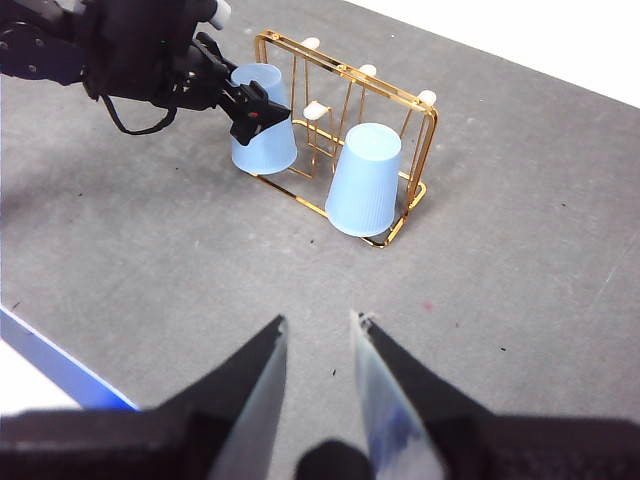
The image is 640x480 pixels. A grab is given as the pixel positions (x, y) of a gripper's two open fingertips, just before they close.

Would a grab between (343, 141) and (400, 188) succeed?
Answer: Yes

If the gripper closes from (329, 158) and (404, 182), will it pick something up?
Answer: Yes

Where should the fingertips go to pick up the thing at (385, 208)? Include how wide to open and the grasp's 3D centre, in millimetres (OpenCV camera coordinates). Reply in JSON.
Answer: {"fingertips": [[328, 162], [406, 177]], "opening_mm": 82, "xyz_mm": [41, -71, 465]}

